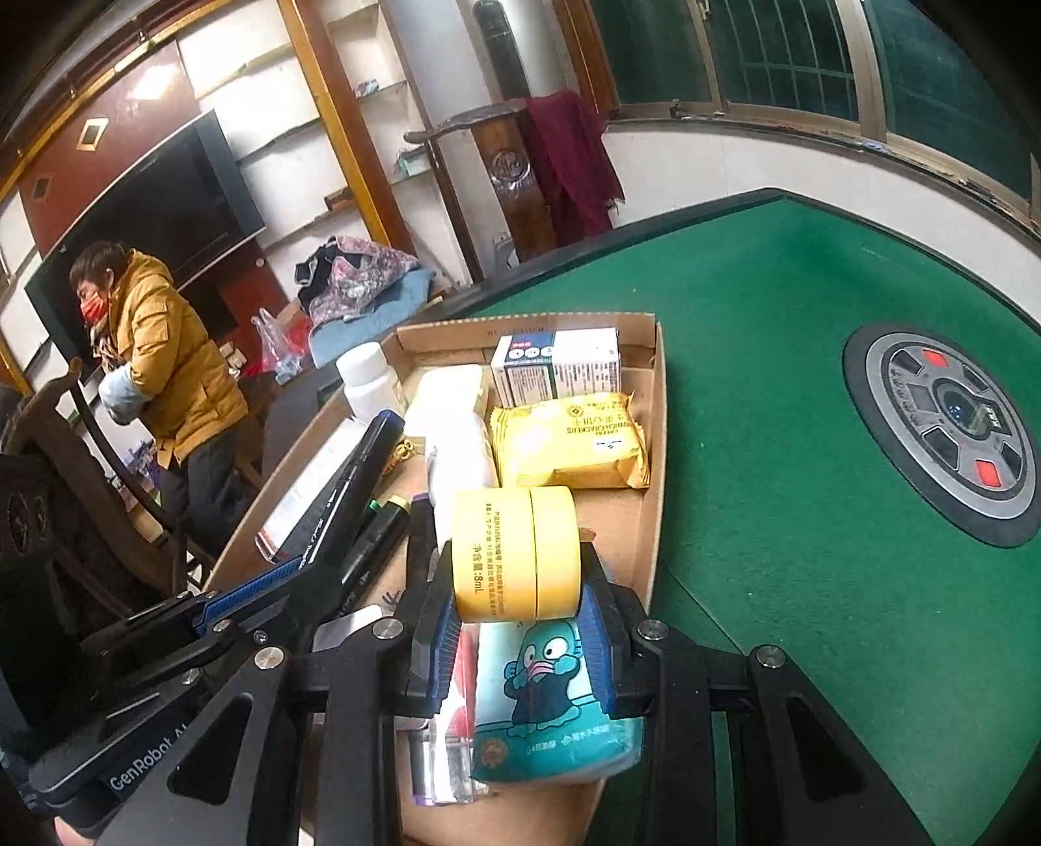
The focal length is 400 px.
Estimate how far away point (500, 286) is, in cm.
40.0
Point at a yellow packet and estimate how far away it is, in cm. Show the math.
Location: (569, 443)
Edge pixels: (491, 442), (645, 440)
Size in pixels = √((645 − 491)² + (442 − 440)²) = 154 px
True size ≈ 7.6 cm
Distance from the camera = focal length × true size ÷ size in pixels = 400 × 7.6 ÷ 154 = 19.7 cm
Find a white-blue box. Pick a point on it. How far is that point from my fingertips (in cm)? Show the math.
Where the fingertips would meet: pixel (517, 560), depth ≈ 12.9 cm
White-blue box: pixel (557, 364), depth ≈ 22.2 cm
Forward = object depth − fingertip depth = 22.2 − 12.9 = 9.3 cm
Right of the fingertips ≈ 2.3 cm
Down from the fingertips ≈ -8.5 cm
Straight-line distance = √(forward² + right² + down²) = √(9.3² + 2.3² + (-8.5)²) = 12.8 cm
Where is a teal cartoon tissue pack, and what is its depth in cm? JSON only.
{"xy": [554, 690], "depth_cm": 9.9}
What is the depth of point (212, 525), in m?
0.878
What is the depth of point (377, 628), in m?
0.076
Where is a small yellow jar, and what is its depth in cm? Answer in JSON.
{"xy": [516, 554], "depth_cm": 9.8}
